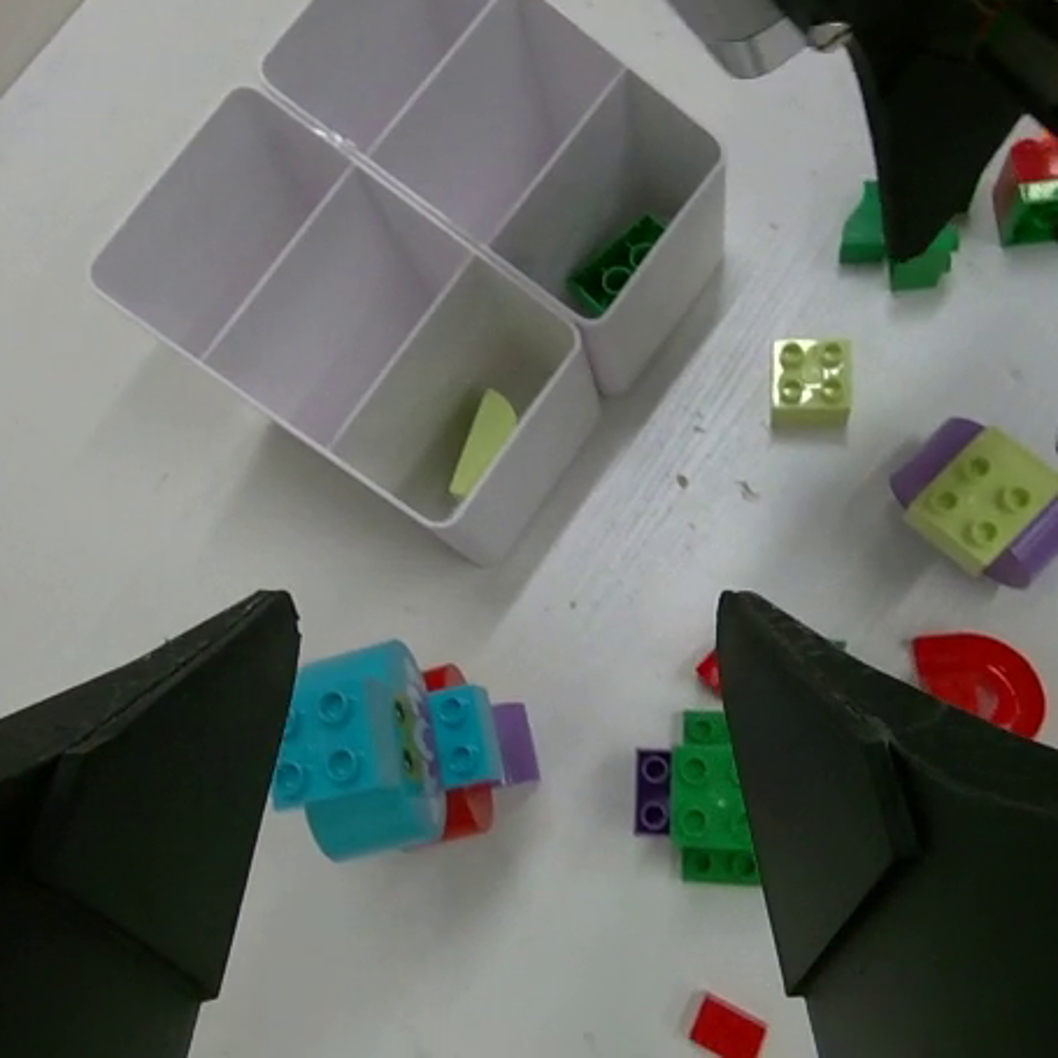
Left/right direction to push the white tray located at (x=359, y=245) to the green lego located at (x=996, y=487): right.
For the green lego located at (x=996, y=487) to get to the green brick located at (x=710, y=819), it must be dragged across the image to the left.
The answer for where the white tray located at (x=359, y=245) is vertically in the image relative to the green brick located at (x=710, y=819) is up.
The green brick located at (x=710, y=819) is the target; the vertical direction the green lego located at (x=996, y=487) needs to travel in the image is down.
